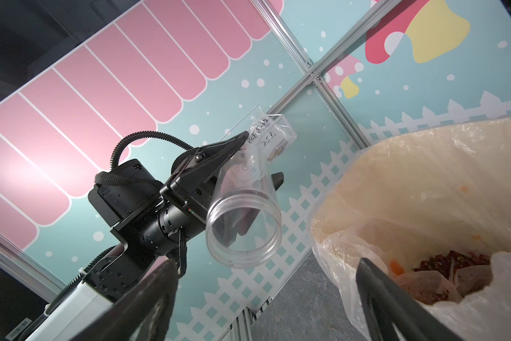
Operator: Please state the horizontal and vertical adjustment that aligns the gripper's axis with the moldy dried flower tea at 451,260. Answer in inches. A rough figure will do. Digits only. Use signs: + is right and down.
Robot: (12, 8)
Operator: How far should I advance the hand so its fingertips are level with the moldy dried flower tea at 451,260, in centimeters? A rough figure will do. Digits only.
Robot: 16
